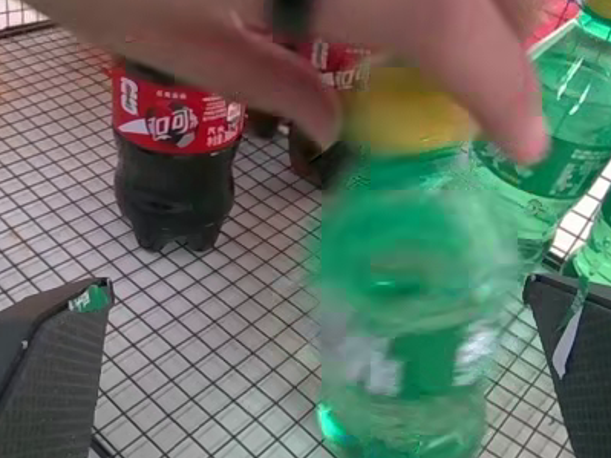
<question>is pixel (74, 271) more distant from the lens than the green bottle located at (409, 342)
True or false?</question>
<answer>true</answer>
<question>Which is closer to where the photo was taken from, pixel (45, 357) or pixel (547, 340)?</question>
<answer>pixel (45, 357)</answer>
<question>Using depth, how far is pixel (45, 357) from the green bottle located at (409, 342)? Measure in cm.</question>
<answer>11.6 centimetres</answer>
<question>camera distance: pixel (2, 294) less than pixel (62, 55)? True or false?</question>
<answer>true</answer>
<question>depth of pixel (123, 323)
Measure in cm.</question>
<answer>28.1 centimetres</answer>
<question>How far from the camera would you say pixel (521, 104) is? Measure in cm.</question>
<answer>13.1 centimetres</answer>
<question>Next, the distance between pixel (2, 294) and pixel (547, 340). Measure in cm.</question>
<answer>25.9 centimetres</answer>
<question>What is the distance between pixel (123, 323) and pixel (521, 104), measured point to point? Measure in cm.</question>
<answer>21.2 centimetres</answer>
